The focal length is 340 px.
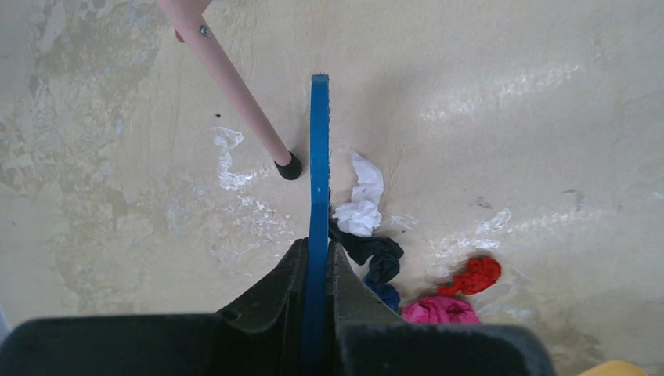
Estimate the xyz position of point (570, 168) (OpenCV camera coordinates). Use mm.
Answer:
(181, -17, 259)

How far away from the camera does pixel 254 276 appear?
13.00 inches

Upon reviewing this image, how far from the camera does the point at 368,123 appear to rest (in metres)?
0.280

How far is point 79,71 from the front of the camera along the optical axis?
0.317 metres

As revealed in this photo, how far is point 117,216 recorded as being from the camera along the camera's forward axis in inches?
13.55

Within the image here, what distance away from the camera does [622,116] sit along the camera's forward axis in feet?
0.805

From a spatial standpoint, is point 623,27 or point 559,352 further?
point 559,352

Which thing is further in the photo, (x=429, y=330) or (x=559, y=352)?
(x=559, y=352)

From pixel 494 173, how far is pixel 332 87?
0.490ft

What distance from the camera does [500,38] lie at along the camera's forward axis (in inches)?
9.81

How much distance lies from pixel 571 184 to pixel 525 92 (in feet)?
0.267

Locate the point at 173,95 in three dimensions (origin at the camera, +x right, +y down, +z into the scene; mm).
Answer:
(-150, -87, 305)

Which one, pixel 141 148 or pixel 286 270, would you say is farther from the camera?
pixel 141 148

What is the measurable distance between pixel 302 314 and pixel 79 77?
35.8cm

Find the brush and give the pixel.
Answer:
[319, 180]

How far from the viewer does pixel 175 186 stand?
32.4 centimetres

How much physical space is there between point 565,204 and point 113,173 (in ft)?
1.353

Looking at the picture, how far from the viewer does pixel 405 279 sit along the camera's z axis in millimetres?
303
